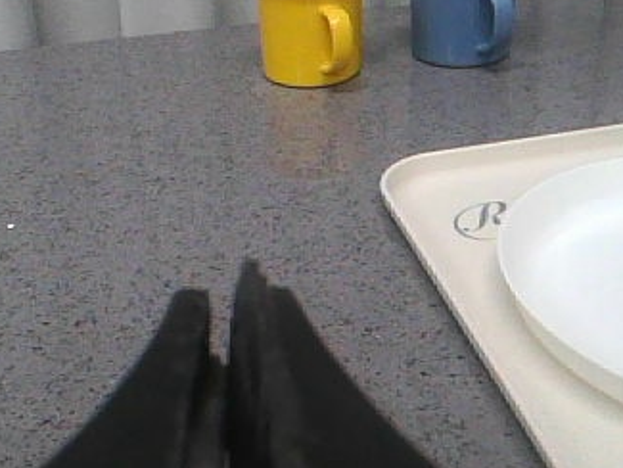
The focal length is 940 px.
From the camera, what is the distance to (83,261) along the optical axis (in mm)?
444

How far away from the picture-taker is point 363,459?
81 mm

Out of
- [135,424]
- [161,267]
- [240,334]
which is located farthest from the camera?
[161,267]

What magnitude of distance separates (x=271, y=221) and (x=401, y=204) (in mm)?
66

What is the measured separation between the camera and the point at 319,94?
61.2 centimetres

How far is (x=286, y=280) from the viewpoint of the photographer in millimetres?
425

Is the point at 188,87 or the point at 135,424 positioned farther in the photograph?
the point at 188,87

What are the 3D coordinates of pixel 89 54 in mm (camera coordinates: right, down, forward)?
(-170, -136, 700)

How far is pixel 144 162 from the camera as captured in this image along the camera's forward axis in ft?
1.756

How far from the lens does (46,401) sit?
0.360 meters

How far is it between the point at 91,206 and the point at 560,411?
0.261 m

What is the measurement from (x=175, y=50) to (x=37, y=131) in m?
0.157

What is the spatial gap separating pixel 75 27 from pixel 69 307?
1.263 ft

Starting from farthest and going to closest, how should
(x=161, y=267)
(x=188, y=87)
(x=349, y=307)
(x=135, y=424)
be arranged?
(x=188, y=87) → (x=161, y=267) → (x=349, y=307) → (x=135, y=424)

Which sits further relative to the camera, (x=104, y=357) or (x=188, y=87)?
(x=188, y=87)

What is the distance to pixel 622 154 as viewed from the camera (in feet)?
1.693

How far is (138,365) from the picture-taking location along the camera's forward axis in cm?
10.0

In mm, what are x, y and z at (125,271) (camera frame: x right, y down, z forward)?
(-87, 18, 436)

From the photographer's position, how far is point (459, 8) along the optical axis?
2.025 feet

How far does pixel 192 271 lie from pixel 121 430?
1.156 feet

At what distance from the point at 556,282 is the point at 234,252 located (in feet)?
0.474

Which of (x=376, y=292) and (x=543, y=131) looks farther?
(x=543, y=131)

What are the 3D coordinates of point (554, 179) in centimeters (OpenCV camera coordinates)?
(11.5, -2.6, 45.6)
